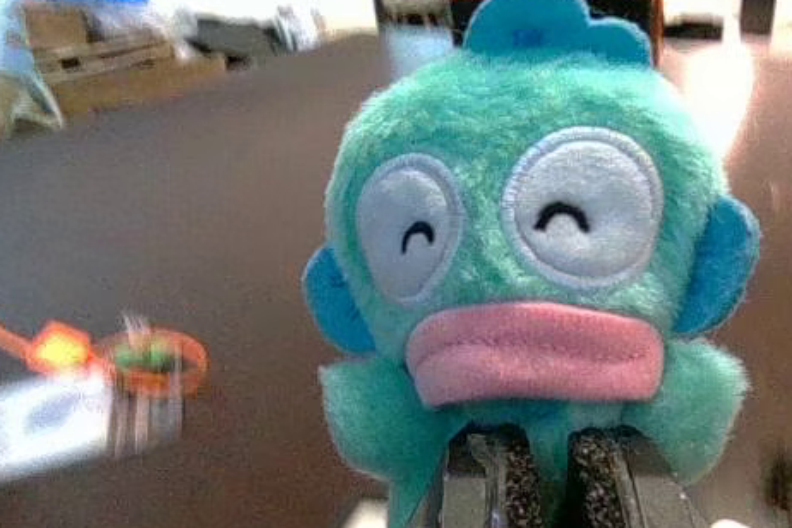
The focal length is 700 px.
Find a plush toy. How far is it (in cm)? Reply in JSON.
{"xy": [530, 259], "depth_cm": 9.7}
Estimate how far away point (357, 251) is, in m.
0.111
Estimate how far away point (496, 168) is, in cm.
9.7
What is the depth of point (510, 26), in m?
0.107
